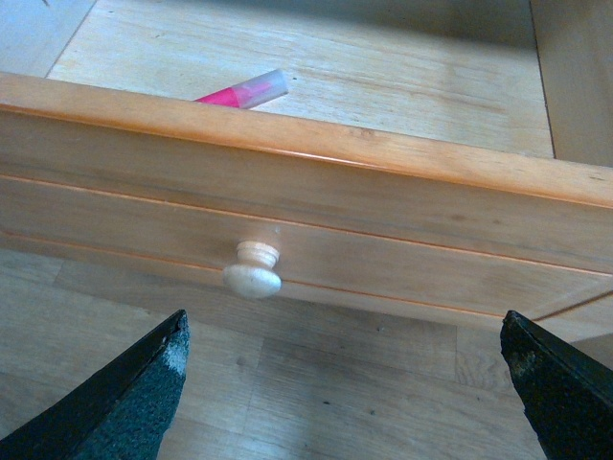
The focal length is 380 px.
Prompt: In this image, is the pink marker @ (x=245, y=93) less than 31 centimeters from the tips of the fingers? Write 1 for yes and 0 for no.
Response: 1

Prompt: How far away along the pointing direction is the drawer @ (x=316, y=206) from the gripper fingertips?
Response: approximately 1.4 inches

